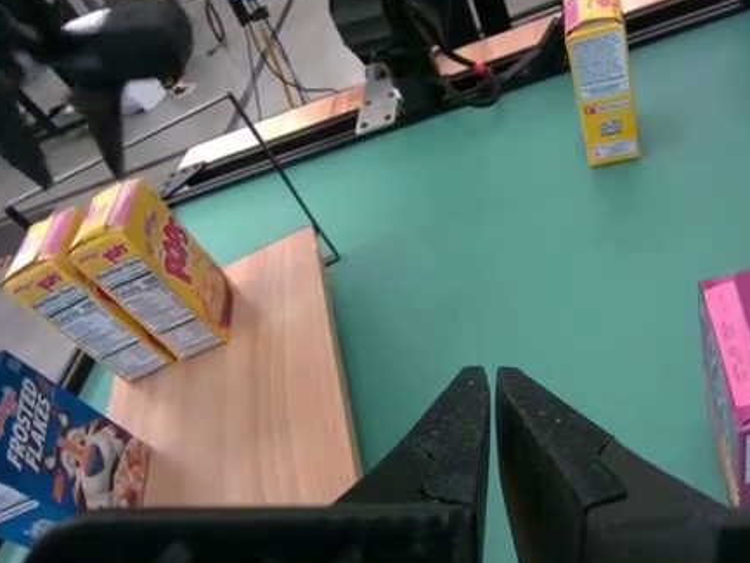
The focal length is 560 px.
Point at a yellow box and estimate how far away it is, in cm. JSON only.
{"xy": [594, 28], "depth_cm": 40.2}
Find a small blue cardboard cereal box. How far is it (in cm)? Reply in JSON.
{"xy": [16, 459], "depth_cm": 28.8}
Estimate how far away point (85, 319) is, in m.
0.400
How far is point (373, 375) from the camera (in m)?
0.420
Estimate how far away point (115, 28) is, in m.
0.299
